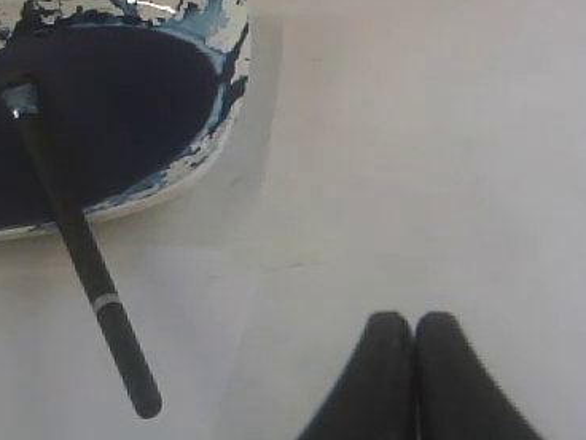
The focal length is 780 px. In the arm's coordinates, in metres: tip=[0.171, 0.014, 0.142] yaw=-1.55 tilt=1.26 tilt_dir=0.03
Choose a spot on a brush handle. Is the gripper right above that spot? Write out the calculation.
Brush handle: at (23, 101)
Where the gripper would land: below the picture
Gap right in the picture ≈ -0.213 m
Gap up in the picture ≈ 0.299 m
Picture right, in the arm's axes = (cos(yaw), sin(yaw)) = (cos(-1.55), sin(-1.55)) = (0.021, -1.000)
Picture up, in the arm's axes = (-sin(yaw), cos(yaw)) = (1.000, 0.021)
Move = gap right × picture right + gap up × picture up = -0.213 × (0.021, -1.000) + 0.299 × (1.000, 0.021) = (0.295, 0.219) m
Target = tip + move = (0.171, 0.014) + (0.295, 0.219) = (0.466, 0.233) m
Distance to move = √(0.295² + 0.219²) = 0.367 m
Lined up (within 0.02 m)? 0.367 ≥ 0.02, so no
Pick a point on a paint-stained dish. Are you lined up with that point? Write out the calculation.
Paint-stained dish: at (139, 77)
Where the gripper would land: below the picture
Gap right in the picture ≈ -0.156 m
Gap up in the picture ≈ 0.330 m
Picture right, in the arm's axes = (cos(yaw), sin(yaw)) = (cos(-1.55), sin(-1.55)) = (0.021, -1.000)
Picture up, in the arm's axes = (-sin(yaw), cos(yaw)) = (1.000, 0.021)
Move = gap right × picture right + gap up × picture up = -0.156 × (0.021, -1.000) + 0.330 × (1.000, 0.021) = (0.327, 0.163) m
Target = tip + move = (0.171, 0.014) + (0.327, 0.163) = (0.498, 0.177) m
Distance to move = √(0.327² + 0.163²) = 0.365 m
Lined up (within 0.02 m)? 0.365 ≥ 0.02, so no
